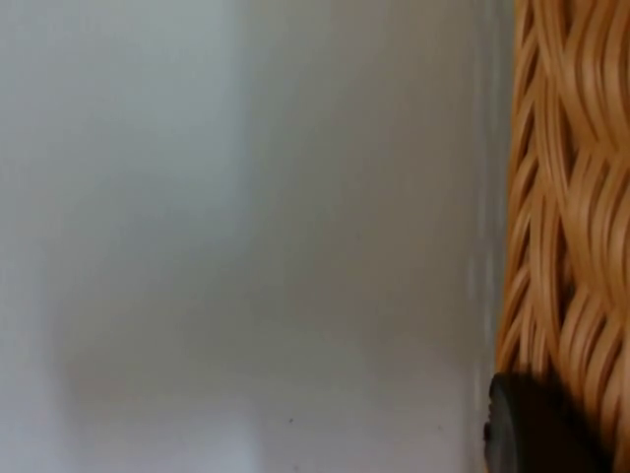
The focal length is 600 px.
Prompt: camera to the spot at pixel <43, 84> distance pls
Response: 0.101 meters

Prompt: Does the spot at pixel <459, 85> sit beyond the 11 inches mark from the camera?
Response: No

